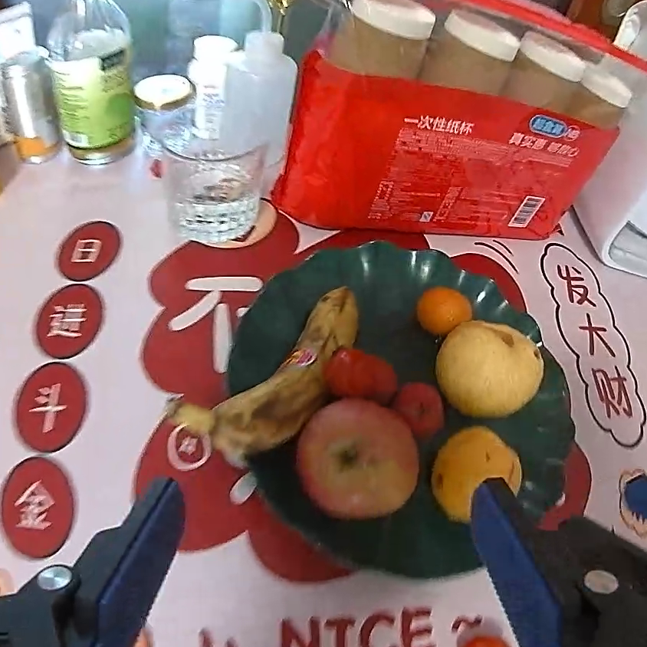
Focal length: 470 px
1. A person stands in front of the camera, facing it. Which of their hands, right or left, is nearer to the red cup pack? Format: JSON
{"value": "left"}
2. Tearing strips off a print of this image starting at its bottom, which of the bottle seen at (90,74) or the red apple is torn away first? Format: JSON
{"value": "the red apple"}
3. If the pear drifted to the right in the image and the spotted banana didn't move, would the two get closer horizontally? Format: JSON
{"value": "no"}
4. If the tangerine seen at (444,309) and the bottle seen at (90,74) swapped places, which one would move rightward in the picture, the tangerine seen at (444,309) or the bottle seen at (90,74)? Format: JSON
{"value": "the bottle"}
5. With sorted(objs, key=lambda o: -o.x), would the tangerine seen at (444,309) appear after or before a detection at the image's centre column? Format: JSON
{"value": "before"}
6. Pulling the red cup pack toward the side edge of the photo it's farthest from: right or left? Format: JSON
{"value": "left"}
